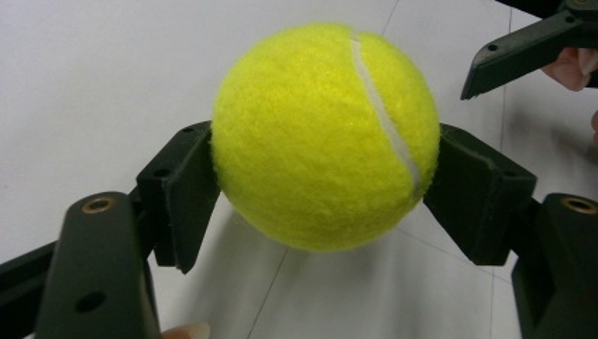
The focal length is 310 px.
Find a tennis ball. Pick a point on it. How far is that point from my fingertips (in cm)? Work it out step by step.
Where the fingertips would meet: pixel (312, 156), depth: about 10.8 cm
Tennis ball: pixel (326, 127), depth: about 6.8 cm
Ahead = object depth - fingertip depth = 6.8 - 10.8 = -4.0 cm
Right of the fingertips: about 0.1 cm
Down from the fingertips: about -0.5 cm
Total distance = sqrt(ahead^2 + right^2 + down^2) = sqrt((-4.0)^2 + 0.1^2 + (-0.5)^2) = 4.0 cm
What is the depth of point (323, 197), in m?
0.072
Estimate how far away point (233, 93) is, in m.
0.077
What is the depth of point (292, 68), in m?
0.070
